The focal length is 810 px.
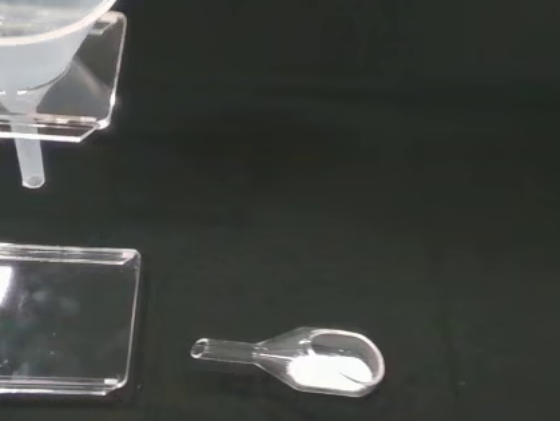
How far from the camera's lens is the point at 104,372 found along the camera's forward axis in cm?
44.9

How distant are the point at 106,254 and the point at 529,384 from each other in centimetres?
26.3

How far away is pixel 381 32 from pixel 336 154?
6.34 inches

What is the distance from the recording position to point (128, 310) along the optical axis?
478 mm

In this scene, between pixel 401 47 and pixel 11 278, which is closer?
pixel 11 278

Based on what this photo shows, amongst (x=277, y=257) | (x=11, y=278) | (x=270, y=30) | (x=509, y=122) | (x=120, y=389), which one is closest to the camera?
(x=120, y=389)

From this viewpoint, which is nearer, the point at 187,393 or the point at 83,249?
the point at 187,393

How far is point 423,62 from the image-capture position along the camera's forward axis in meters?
0.67

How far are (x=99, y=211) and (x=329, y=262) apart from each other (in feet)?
0.50

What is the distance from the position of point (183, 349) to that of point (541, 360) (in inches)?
8.26

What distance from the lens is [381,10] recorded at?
0.72m

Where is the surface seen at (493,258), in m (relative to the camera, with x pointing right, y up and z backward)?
(0.139, -0.031, -0.537)

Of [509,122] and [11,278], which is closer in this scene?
[11,278]

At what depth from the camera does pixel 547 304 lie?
51.7 cm

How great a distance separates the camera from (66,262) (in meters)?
0.50

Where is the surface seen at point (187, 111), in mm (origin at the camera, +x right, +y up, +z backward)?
(-69, 74, -605)

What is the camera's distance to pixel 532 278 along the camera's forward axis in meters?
0.53

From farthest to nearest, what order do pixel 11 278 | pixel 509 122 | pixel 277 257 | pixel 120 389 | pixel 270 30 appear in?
1. pixel 270 30
2. pixel 509 122
3. pixel 277 257
4. pixel 11 278
5. pixel 120 389

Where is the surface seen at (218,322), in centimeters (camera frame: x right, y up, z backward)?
(-3.6, -6.6, -48.0)

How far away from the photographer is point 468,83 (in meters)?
0.66

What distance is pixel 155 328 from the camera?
47.3cm

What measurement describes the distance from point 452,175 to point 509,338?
138 millimetres

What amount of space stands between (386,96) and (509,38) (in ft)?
0.48
